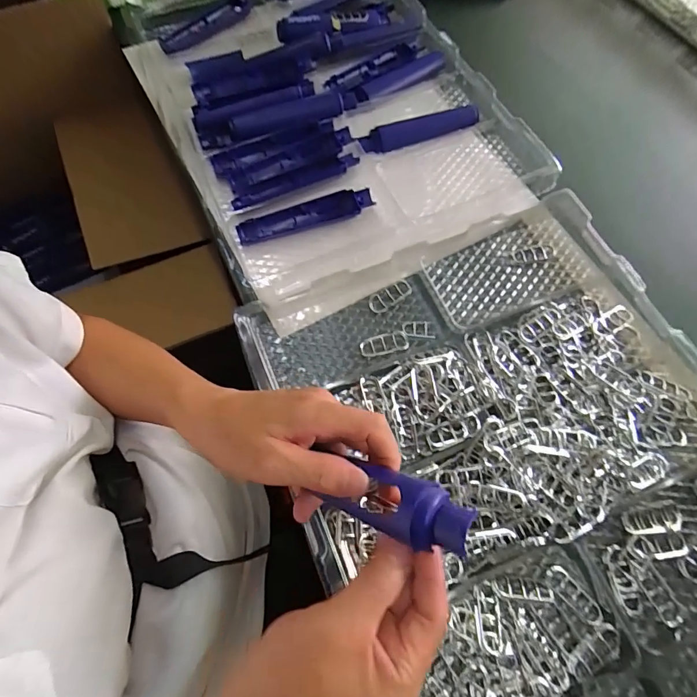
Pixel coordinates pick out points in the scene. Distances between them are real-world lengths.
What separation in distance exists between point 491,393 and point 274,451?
0.240 m

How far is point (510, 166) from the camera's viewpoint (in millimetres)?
563

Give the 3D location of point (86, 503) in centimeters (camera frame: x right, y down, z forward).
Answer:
(-19.4, 11.5, 30.8)

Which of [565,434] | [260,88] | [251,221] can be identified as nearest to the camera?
[565,434]

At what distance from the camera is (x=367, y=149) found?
562 mm

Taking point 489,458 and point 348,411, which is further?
point 489,458

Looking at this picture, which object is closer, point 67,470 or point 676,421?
point 67,470

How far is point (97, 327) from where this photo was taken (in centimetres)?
40.4

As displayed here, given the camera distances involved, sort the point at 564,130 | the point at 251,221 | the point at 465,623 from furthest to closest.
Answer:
1. the point at 564,130
2. the point at 251,221
3. the point at 465,623

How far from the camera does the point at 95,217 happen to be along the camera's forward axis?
812 millimetres

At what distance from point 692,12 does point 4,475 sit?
3.563ft

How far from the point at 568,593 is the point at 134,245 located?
33.88 inches

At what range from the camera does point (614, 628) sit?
13.73 inches

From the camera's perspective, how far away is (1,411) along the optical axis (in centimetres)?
27.4

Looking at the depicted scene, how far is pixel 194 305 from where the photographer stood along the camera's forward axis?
74.6cm

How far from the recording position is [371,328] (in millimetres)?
461

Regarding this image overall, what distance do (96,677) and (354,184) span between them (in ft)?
1.698

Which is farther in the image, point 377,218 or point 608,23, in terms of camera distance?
point 608,23

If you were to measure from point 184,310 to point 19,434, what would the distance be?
49.7 cm

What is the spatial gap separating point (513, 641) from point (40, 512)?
37.8 centimetres

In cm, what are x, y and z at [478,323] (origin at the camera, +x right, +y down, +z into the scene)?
(14.5, -2.7, 46.2)

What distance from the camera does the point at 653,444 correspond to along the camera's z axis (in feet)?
1.348

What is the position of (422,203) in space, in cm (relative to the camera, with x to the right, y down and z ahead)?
(9.1, -17.9, 51.3)
